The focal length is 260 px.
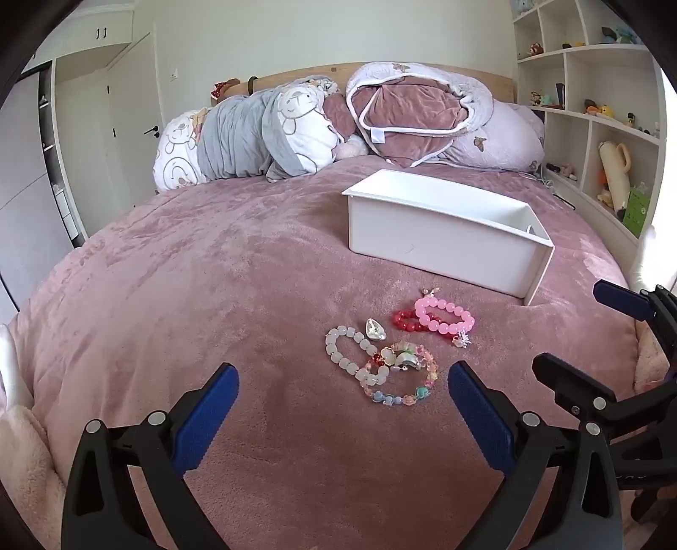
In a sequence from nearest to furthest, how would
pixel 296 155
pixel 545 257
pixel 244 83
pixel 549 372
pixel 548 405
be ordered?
1. pixel 549 372
2. pixel 548 405
3. pixel 545 257
4. pixel 296 155
5. pixel 244 83

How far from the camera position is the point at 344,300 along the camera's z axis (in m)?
0.30

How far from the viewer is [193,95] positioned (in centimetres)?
127.1

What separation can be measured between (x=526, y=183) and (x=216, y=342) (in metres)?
1.04

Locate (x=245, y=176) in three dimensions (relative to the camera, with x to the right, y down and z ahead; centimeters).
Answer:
(-40.3, -48.8, 96.8)

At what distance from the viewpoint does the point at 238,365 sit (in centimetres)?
20.3

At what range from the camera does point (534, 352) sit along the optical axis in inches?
8.96

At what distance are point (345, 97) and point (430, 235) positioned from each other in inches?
32.81

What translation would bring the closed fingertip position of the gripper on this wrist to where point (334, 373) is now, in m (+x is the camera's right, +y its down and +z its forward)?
(-0.006, 0.040, 0.099)

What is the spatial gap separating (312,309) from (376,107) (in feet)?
2.83

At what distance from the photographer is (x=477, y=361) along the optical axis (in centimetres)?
23.7

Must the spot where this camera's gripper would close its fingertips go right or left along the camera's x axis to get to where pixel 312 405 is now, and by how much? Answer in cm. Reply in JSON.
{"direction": "left", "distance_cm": 2.3}

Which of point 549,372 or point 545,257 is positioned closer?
point 549,372

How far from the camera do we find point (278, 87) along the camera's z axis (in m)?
0.82

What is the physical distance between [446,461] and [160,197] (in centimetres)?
128.7

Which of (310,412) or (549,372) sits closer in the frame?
(549,372)

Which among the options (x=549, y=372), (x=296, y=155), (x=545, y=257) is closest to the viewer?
(x=549, y=372)

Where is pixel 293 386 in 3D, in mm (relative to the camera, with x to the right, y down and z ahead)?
(-40, 80, 208)

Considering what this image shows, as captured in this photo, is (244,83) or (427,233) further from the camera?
(244,83)

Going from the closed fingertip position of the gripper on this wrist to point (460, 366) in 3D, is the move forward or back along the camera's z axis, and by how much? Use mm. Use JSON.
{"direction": "back", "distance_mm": 31}

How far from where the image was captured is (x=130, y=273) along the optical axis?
0.43 metres

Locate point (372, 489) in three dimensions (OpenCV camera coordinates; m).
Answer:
(0.022, 0.141, 0.145)

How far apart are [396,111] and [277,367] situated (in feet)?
3.02

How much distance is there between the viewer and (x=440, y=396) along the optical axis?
0.683 feet

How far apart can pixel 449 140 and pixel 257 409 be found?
3.398ft

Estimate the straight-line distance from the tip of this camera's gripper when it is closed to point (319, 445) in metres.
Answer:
0.09

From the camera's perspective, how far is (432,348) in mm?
256
